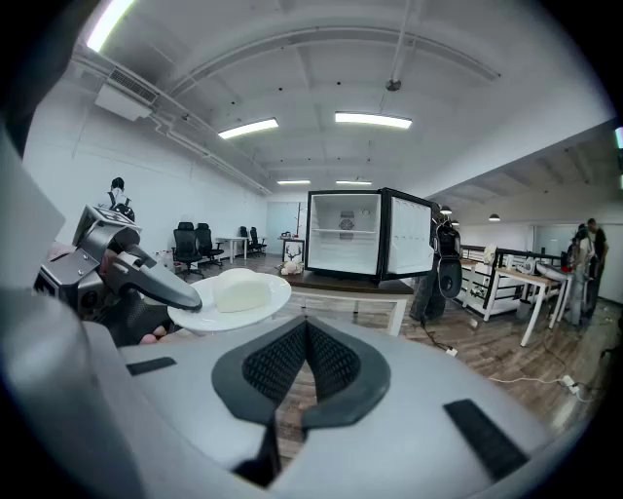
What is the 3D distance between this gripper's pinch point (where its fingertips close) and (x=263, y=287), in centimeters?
10.3

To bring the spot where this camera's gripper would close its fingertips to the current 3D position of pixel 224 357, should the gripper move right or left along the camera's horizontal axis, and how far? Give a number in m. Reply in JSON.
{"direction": "left", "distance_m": 0.034}

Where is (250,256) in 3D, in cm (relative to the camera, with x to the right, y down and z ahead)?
(-214.9, 34.6, 509.6)

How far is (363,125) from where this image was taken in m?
2.754

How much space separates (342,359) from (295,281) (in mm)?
678

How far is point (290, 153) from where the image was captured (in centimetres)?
431.7

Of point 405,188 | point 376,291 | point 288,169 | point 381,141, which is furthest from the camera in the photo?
point 288,169

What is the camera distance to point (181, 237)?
8.535 ft

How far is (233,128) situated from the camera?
2111mm

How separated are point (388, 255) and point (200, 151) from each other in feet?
14.220

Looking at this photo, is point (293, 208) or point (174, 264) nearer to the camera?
point (174, 264)

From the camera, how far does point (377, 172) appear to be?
5.103m

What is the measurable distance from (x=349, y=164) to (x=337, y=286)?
513.4 centimetres

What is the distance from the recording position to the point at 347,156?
4196 mm

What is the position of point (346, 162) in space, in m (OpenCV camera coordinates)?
(1.222, -2.889, 4.524)

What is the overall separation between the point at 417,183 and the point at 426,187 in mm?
507

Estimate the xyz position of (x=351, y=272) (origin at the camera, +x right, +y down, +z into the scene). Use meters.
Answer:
(0.229, 0.138, 0.781)

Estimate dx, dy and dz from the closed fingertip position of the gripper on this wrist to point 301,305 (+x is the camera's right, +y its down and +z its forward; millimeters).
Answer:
(-115, 751, 1840)

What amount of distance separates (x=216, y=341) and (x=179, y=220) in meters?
4.172

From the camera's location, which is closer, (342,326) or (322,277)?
(342,326)

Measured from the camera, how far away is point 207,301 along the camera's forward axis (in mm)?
167

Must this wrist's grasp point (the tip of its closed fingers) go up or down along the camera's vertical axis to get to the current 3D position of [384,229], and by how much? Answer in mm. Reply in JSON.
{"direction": "up", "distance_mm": 140}

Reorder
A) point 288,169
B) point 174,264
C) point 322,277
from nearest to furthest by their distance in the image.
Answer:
point 322,277 → point 174,264 → point 288,169

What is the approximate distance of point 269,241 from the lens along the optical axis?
5988 millimetres

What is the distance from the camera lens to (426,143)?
8.621ft

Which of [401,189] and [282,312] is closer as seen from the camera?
[282,312]
